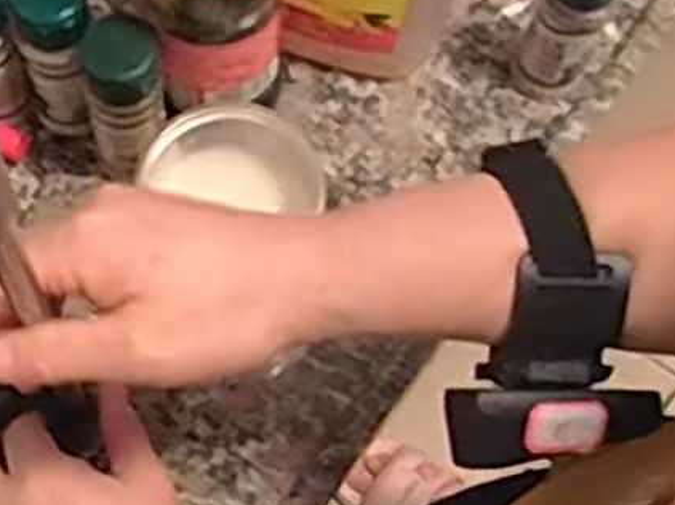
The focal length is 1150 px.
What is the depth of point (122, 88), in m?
0.535
